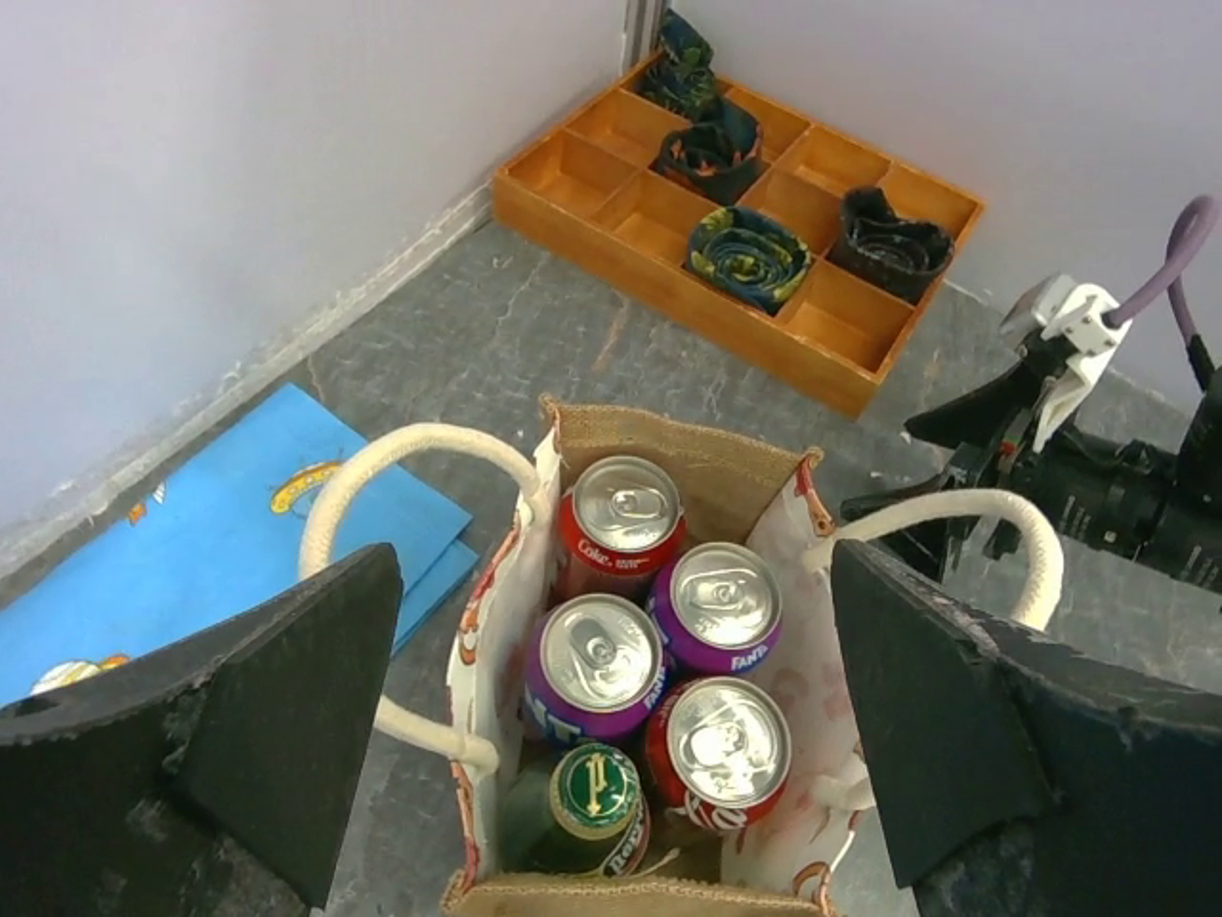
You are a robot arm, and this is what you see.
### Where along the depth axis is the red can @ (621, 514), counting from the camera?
14.5 inches

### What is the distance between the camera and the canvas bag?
15.0 inches

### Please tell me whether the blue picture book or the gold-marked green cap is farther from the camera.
The blue picture book

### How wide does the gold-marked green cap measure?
1.1 inches

